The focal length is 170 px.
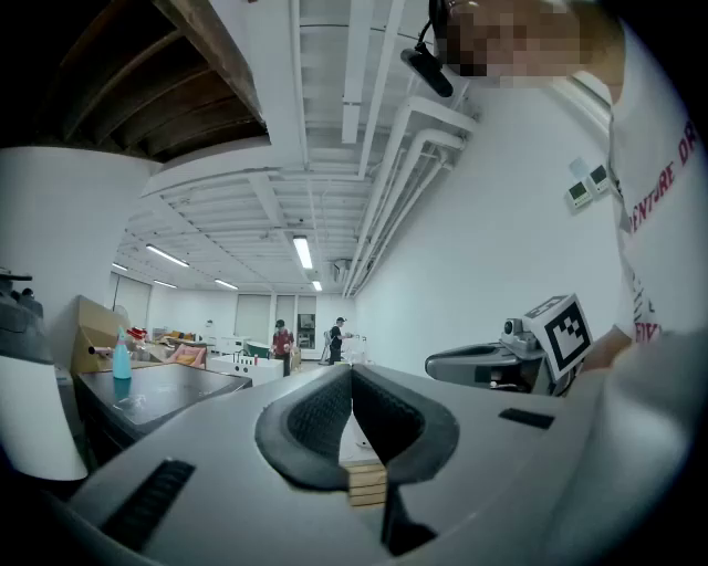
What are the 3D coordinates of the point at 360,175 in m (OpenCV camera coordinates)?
(0.082, -0.882, 1.222)

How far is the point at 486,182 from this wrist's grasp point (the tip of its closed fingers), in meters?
1.287

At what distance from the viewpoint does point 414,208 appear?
178.5cm

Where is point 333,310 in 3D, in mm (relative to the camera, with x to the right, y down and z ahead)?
(-473, 776, 4752)

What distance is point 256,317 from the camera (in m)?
4.514

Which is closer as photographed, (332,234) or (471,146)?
(471,146)

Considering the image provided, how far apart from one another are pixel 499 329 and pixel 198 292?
252.50 inches

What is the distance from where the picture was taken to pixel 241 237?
2.691 m

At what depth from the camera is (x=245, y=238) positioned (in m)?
2.731

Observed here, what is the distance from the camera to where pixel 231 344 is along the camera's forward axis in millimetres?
4178

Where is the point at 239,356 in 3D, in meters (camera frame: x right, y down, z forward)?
(-2.374, 1.582, 3.050)

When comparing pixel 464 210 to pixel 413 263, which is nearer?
pixel 464 210

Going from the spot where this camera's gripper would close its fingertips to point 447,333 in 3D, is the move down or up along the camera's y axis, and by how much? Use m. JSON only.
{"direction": "down", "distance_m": 0.357}

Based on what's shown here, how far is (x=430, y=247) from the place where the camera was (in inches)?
58.71

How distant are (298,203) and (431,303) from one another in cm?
195.4

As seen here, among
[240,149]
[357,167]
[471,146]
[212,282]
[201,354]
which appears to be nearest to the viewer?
[471,146]

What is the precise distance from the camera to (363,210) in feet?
6.965

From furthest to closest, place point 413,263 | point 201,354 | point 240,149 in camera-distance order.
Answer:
point 201,354, point 413,263, point 240,149

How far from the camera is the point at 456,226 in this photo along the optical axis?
1127 millimetres

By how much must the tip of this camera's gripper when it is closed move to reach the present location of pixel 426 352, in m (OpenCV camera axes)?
(0.743, 0.626, 1.382)

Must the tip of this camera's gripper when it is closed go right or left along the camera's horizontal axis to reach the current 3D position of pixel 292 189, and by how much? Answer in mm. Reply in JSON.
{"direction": "left", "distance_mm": 676}

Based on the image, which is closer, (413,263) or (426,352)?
(426,352)

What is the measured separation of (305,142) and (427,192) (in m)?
1.217

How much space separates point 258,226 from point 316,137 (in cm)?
172.4

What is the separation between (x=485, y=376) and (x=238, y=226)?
10.221 ft

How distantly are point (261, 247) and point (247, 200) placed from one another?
1.388 metres

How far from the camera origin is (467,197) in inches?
38.23
